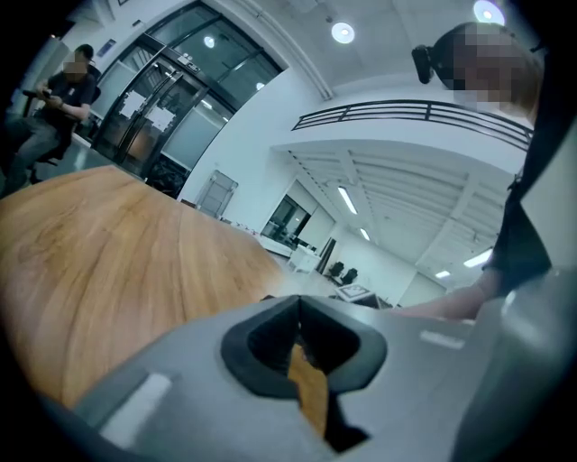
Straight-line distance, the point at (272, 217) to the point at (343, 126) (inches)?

116.9 inches

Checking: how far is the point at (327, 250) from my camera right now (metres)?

5.502 metres

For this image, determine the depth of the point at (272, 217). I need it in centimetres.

402.9 centimetres

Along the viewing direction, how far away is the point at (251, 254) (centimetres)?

64.4 centimetres

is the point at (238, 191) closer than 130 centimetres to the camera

No

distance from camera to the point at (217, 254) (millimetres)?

447 millimetres

